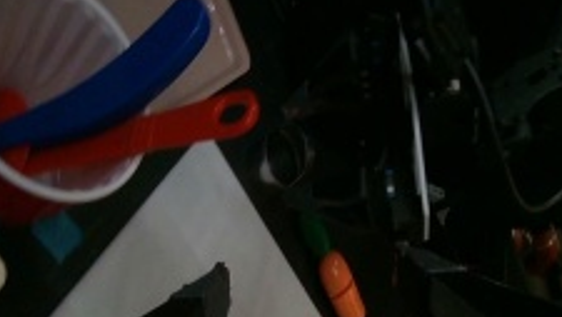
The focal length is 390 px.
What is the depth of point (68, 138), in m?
0.236
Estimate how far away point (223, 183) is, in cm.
42.2
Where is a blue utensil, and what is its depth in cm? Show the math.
Location: (126, 81)
Endpoints: (24, 146), (208, 21)
Size in the image = √((208 − 24)² + (146 − 21)²) = 222 px
Actual size ≈ 12.7 cm
Distance from the camera = focal length × actual size ÷ size in the image = 390 × 12.7 ÷ 222 = 22.3 cm
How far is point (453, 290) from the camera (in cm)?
10.4
